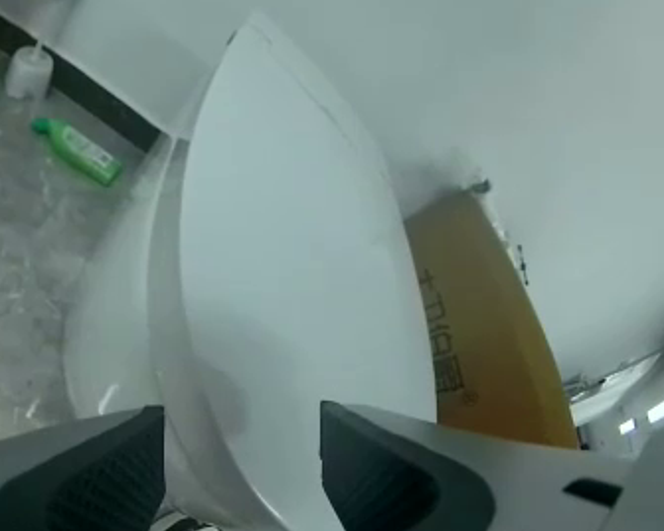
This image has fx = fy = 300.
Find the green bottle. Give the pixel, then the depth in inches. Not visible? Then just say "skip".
[78, 152], 18.5 inches
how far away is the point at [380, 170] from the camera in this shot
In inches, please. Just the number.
23.0
